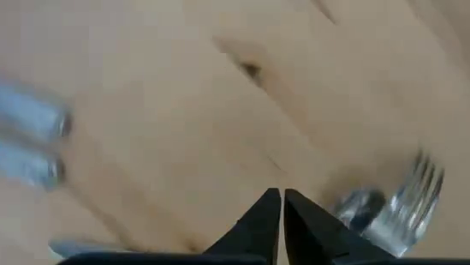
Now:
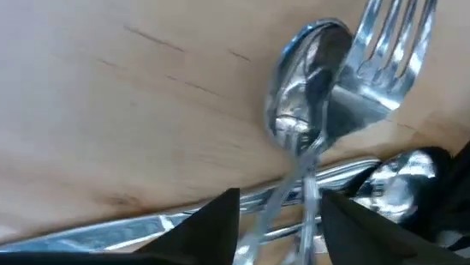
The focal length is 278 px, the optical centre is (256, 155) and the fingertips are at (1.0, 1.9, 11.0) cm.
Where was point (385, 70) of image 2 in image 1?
[402, 227]
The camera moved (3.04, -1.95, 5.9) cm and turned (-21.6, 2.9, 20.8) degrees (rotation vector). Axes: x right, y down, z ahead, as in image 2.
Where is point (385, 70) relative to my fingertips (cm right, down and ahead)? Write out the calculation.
In image 1: (402, 227)
Lens distortion: small
Without the rotation = (402, 227) rotated by (21.6, -2.9, -20.8) degrees = (383, 69)
Shift in x = 383 − 385 = -2 px, too small to triangulate
Depth by eye ≈ 10.5 cm
Right of the camera = (x − centre x) × depth / focal length = (385 − 256) × 10.5 / 278 = 4.9 cm
Down from the camera = (y − centre y) × depth / focal length = (70 − 155) × 10.5 / 278 = -3.2 cm
From the fingertips = (right, down, depth) − fingertips = (4.9, -3.2, 10.5) − (1.0, 1.9, 11.0) = (3.9, -5.1, -0.5) cm
Between the fingers? no
